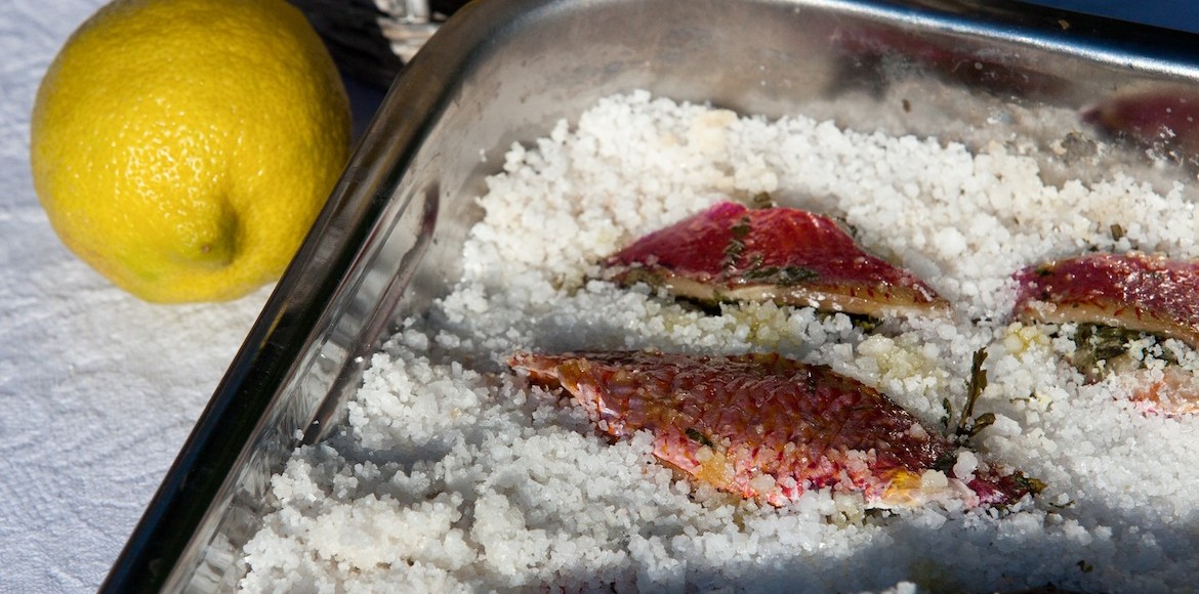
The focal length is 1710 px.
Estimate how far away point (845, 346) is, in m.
0.403
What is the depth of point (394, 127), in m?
0.421
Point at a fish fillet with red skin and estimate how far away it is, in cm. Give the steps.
Location: (763, 423)
Opposite edges: (508, 362), (1027, 488)
Span in the image = √((1027 - 508)² + (488 - 362)²) = 534 px
Actual span ≈ 12.0 cm
Depth = focal length × actual span / span in the image = 1710 × 12.0 / 534 = 38.4 cm
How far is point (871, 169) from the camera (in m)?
0.460
